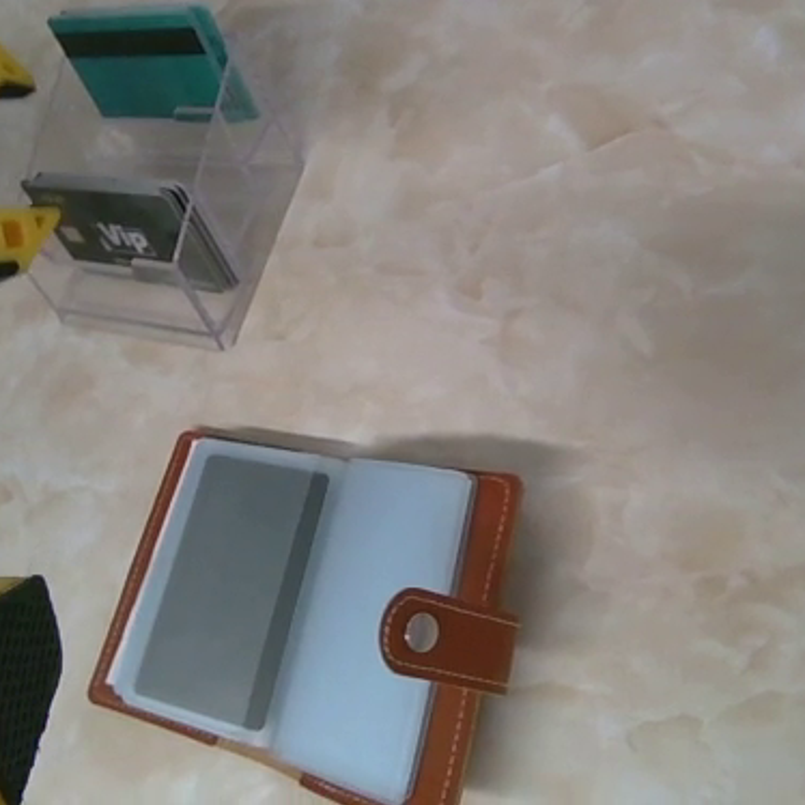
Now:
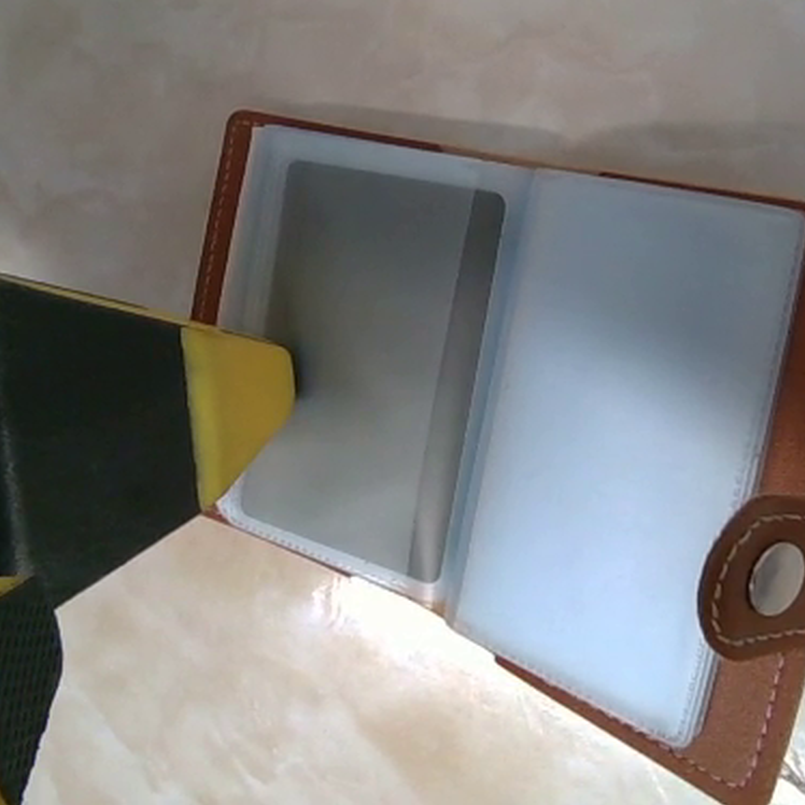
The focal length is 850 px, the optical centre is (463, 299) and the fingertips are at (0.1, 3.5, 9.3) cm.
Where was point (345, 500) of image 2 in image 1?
[209, 675]
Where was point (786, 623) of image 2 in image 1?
[434, 662]
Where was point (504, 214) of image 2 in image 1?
[328, 486]
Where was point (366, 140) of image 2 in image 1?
[257, 445]
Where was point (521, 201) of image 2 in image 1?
[339, 478]
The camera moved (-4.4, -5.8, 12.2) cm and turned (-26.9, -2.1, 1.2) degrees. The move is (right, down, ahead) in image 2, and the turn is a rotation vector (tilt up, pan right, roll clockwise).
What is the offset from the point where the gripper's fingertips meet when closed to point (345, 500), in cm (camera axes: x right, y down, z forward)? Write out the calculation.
In image 1: (209, 675)
Lens distortion: small
Corrected for the turn = (209, 675) rotated by (26.9, 2.1, -1.2) degrees = (266, 257)
Shift in y = 257 - 500 = -243 px
Pixels from centre = 257 - 299 = -42 px
Depth = (focal length * move down - pixels from centre * move ahead) / shift = (850 * (-5.8) - (-42) * 12.2) / (-243) = (-4930 - (-512.4)) / (-243) = -4417.6 / (-243) = 18.2 cm
Right of the camera = (x - centre x) * depth / focal length = (345 - 463) * 18.2 / 850 = -2.5 cm
Down from the camera = (y - centre y) * depth / focal length = (500 - 299) * 18.2 / 850 = 4.3 cm
Offset = (right, down, depth) - fingertips = (-2.5, 4.3, 18.2) - (0.1, 3.5, 9.3) = (-2.6, 0.8, 8.9) cm
Would the fingertips close on that exact spot? no
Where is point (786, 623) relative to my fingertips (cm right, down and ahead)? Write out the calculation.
In image 1: (434, 662)
Lens distortion: small
Corrected for the turn = (434, 662) rotated by (26.9, 2.1, -1.2) degrees = (470, 243)
Shift in y = 243 - 623 = -380 px
Pixels from centre = 243 - 299 = -56 px
Depth = (focal length * move down - pixels from centre * move ahead) / shift = (850 * (-5.8) - (-56) * 12.2) / (-380) = (-4930 - (-683.2)) / (-380) = -4246.8 / (-380) = 11.2 cm
Right of the camera = (x - centre x) * depth / focal length = (786 - 463) * 11.2 / 850 = 4.3 cm
Down from the camera = (y - centre y) * depth / focal length = (623 - 299) * 11.2 / 850 = 4.3 cm
Offset = (right, down, depth) - fingertips = (4.3, 4.3, 11.2) - (0.1, 3.5, 9.3) = (4.2, 0.8, 1.9) cm
Would the fingertips close on that exact spot? maybe
